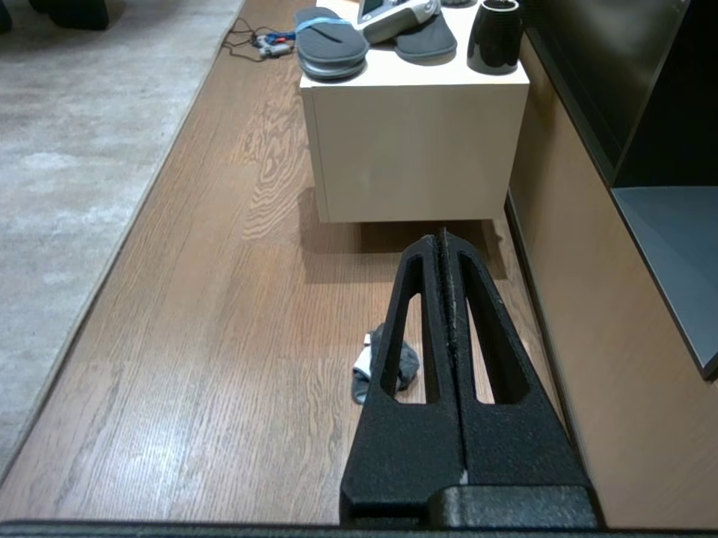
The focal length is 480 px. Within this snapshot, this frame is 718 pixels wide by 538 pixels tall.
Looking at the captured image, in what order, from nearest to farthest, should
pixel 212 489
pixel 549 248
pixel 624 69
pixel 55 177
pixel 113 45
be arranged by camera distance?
pixel 624 69, pixel 212 489, pixel 549 248, pixel 55 177, pixel 113 45

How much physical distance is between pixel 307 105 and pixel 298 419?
0.530 meters

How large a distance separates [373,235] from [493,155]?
0.356 meters

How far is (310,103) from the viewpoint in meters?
0.812

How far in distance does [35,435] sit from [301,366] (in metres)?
0.448

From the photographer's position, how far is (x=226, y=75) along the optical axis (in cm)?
168.6

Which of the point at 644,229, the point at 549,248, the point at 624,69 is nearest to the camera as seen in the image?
the point at 644,229

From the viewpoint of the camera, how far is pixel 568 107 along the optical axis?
2.450ft

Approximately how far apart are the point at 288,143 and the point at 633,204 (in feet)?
3.346

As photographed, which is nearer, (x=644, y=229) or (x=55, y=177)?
(x=644, y=229)

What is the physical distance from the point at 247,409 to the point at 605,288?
0.610 m

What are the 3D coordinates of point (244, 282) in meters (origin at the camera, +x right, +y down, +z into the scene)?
(-0.244, 0.028, 1.044)

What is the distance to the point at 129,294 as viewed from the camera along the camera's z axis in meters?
1.037

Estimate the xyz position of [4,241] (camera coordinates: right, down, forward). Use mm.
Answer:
(-813, -62, 1155)

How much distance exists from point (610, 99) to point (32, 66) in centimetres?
192.2

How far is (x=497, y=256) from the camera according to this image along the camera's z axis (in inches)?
42.07

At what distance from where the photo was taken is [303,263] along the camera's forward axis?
3.523ft

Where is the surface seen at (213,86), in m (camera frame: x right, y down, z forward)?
(-0.486, -0.612, 1.638)

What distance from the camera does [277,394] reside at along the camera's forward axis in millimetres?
861

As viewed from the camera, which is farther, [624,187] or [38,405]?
[38,405]

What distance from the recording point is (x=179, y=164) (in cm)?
134.4

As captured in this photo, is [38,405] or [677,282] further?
[38,405]

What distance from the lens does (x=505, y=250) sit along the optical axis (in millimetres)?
1074
